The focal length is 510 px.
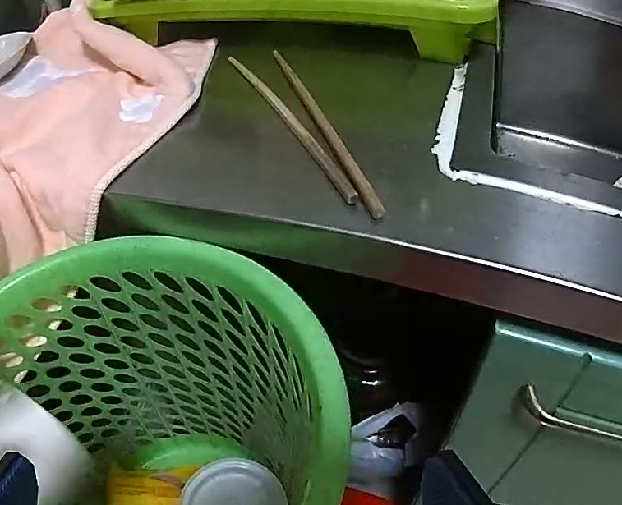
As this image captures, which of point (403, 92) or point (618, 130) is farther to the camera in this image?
point (618, 130)

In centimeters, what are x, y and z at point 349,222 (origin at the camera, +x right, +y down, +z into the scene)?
(2.1, -1.6, 26.9)

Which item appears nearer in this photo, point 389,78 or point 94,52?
point 389,78

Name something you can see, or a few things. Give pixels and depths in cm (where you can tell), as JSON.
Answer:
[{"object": "cup", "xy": [29, 429]}, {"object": "yellow wrapper", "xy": [145, 498], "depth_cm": 40.0}]

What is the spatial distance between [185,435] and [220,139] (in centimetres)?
27.9

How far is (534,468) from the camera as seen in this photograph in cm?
35.9

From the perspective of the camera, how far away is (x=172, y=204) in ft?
0.964

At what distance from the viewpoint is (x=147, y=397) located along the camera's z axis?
0.401 metres

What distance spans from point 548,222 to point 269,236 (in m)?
0.158

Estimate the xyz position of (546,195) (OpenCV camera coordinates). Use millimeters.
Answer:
(139, -36, 274)

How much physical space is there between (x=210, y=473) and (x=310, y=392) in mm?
222

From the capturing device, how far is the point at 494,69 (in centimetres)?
38.9

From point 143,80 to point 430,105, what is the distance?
0.233 m

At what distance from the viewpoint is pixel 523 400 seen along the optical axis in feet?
0.959

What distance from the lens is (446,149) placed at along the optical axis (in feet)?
1.012

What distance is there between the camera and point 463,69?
394mm

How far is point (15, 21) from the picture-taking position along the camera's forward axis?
1.962 feet

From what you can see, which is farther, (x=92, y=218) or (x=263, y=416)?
(x=263, y=416)
